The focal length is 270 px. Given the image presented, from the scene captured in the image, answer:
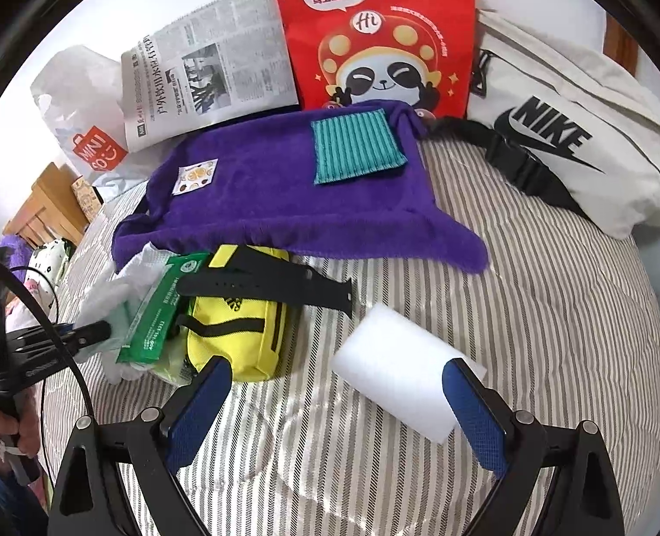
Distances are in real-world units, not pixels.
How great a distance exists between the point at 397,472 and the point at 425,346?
0.083 meters

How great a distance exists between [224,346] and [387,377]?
4.04 inches

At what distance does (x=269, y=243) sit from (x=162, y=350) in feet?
0.395

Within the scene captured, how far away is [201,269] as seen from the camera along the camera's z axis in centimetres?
19.7

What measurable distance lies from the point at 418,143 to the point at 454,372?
29.5 centimetres

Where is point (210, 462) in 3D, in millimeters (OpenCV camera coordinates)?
(-87, 137, 139)

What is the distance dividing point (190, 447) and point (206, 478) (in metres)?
0.128

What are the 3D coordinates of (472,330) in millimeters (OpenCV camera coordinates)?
(102, 43, 167)

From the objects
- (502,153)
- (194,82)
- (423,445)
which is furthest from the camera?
(194,82)

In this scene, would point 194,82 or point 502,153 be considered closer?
point 502,153

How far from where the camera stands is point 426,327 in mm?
176

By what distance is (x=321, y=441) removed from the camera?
0.470 feet

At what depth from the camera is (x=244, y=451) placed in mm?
143

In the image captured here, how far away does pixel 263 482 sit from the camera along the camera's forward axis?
0.130m

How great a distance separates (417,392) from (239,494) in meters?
0.140

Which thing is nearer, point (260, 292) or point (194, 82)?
point (260, 292)

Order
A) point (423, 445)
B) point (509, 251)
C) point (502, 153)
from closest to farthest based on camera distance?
point (423, 445)
point (509, 251)
point (502, 153)

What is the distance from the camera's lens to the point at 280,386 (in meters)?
0.168

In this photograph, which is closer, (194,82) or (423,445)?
(423,445)

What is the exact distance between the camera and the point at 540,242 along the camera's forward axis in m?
0.197

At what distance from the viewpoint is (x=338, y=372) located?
0.474 feet

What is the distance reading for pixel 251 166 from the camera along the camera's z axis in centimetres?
31.1

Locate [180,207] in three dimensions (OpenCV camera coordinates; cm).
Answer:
(-18.9, -7.9, 29.5)
